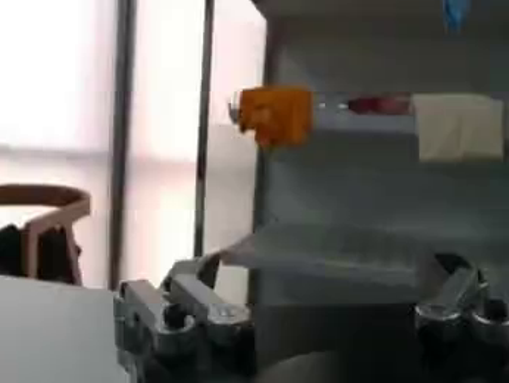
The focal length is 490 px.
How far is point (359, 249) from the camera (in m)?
1.298
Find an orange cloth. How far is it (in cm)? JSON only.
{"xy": [274, 105], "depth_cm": 119.4}
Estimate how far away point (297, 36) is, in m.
1.598
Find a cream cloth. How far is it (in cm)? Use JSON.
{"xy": [459, 118], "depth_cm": 112.3}
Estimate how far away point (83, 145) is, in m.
2.053
